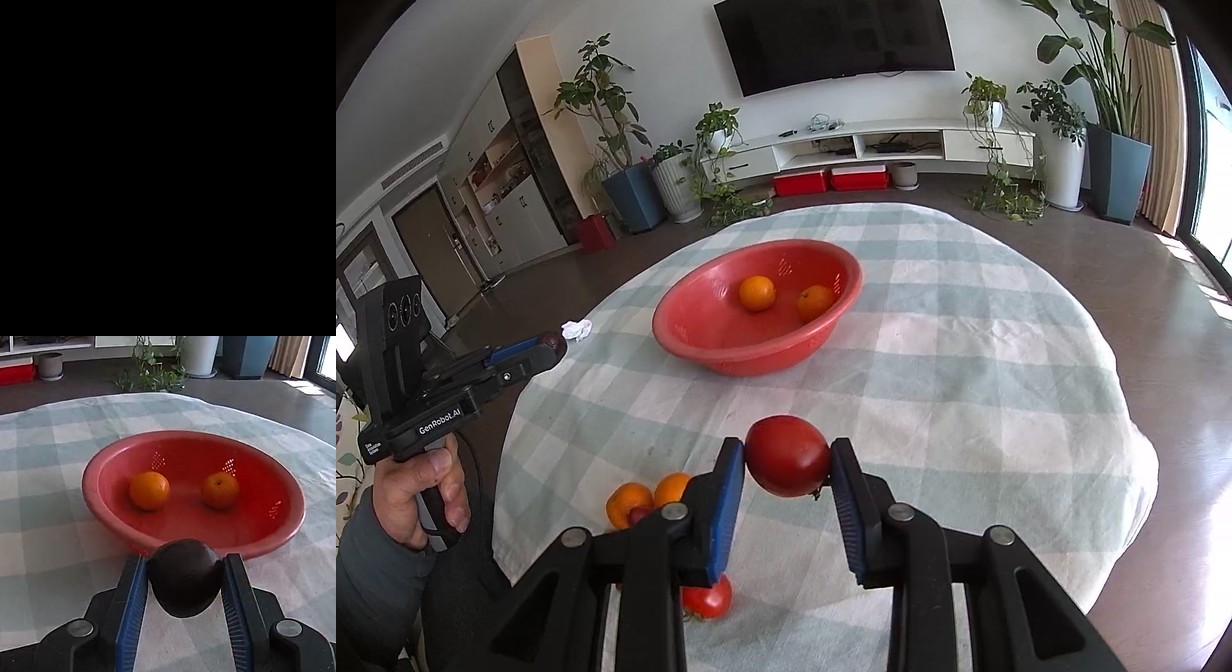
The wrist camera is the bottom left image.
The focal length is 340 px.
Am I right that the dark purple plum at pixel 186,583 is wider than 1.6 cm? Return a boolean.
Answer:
True
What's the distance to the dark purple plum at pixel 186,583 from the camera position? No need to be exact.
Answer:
Estimated at 11 cm.
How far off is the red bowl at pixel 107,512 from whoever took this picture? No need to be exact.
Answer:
It's roughly 25 cm from the lens.
